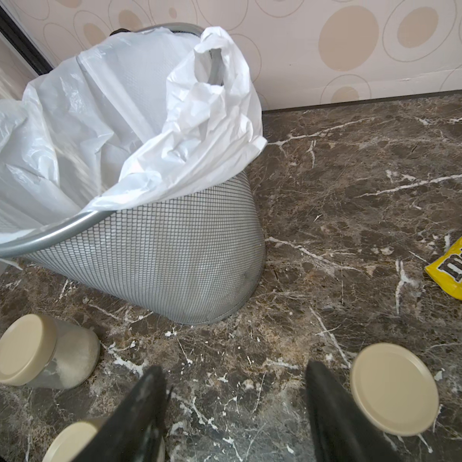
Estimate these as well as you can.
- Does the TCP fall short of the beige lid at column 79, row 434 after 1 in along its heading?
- Yes.
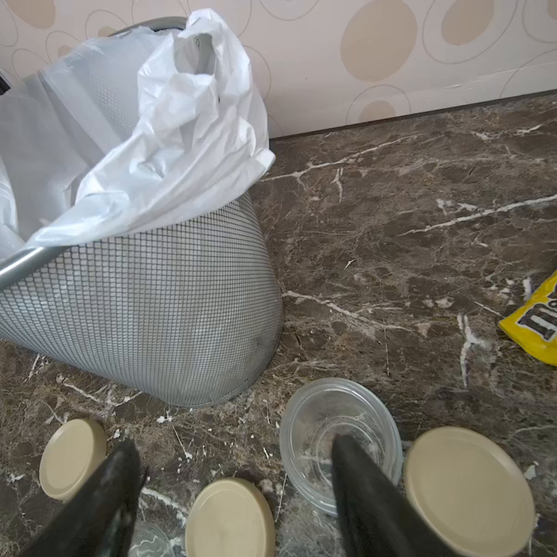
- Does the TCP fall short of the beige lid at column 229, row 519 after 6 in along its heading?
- No.
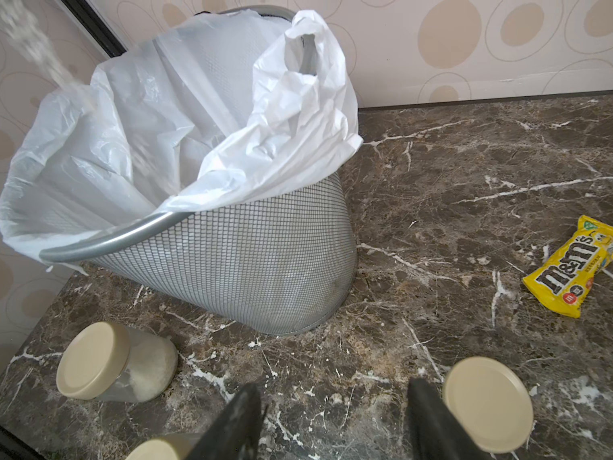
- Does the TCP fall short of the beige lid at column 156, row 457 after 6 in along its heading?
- No.
